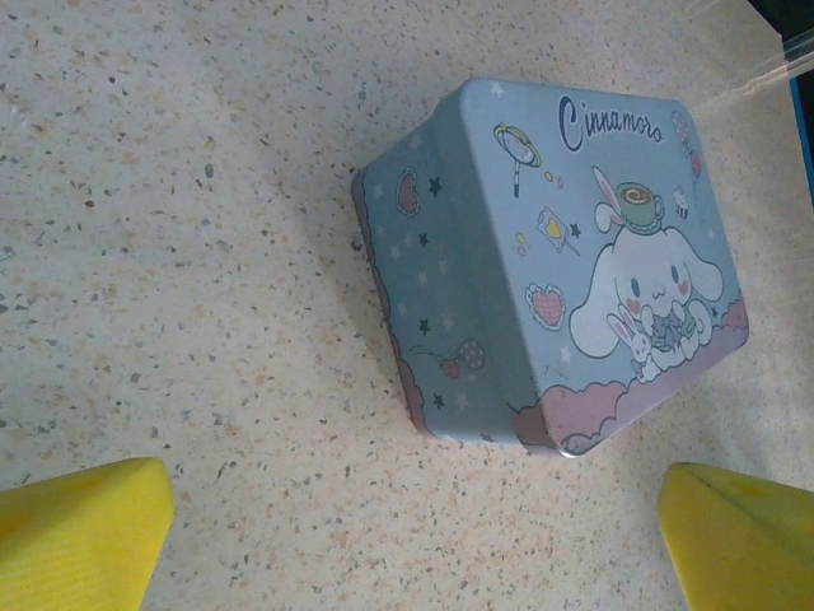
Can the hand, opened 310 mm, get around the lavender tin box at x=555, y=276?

yep

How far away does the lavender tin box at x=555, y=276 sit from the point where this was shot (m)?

Depth: 0.168 m.

